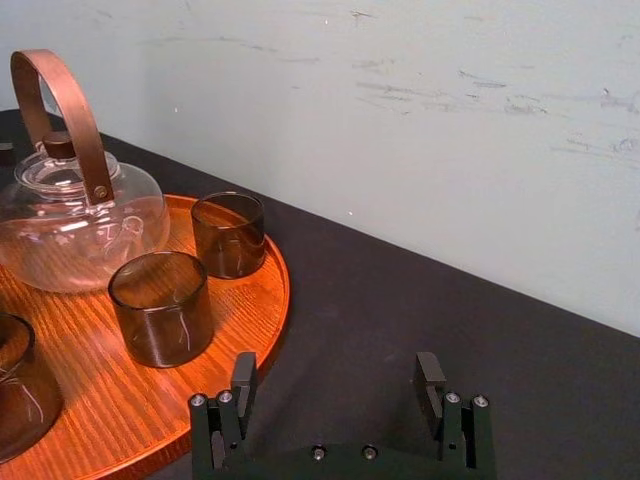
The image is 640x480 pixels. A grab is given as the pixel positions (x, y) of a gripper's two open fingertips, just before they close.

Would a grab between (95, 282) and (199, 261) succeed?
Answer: No

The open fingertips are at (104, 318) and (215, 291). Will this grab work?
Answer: Yes

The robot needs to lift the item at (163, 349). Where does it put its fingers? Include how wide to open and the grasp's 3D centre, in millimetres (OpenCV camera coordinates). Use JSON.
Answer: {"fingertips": [[99, 323], [222, 296]], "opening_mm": 88, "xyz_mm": [-119, 47, 295]}

